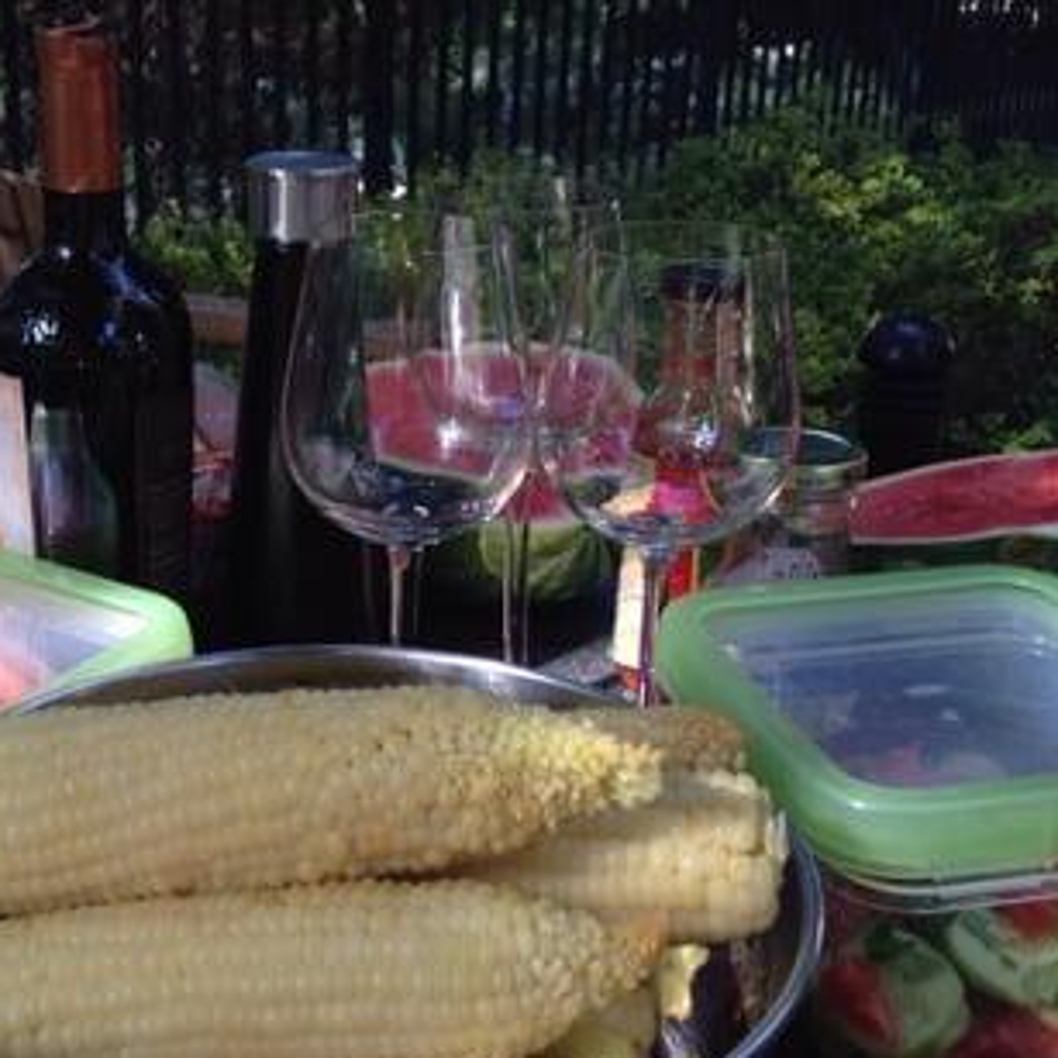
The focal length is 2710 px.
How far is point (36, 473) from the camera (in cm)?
106.2
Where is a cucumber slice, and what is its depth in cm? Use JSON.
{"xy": [1042, 963], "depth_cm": 85.3}
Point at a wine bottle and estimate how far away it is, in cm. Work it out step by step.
Location: (91, 356)
Edge pixels: (70, 25), (112, 577)
Apparent size = √((112 - 70)² + (577 - 25)²) = 554 px
Physical size ≈ 21.8 cm
Depth = focal length × physical size / apparent size = 2710 × 21.8 / 554 = 106.6 cm
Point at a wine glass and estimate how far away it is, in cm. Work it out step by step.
Location: (670, 394)
Edge pixels: (639, 701), (687, 225)
Apparent size = √((687 - 639)² + (701 - 225)²) = 478 px
Physical size ≈ 17.5 cm
Depth = focal length × physical size / apparent size = 2710 × 17.5 / 478 = 99.2 cm
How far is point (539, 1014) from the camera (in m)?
0.752
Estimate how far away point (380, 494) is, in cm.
103.7
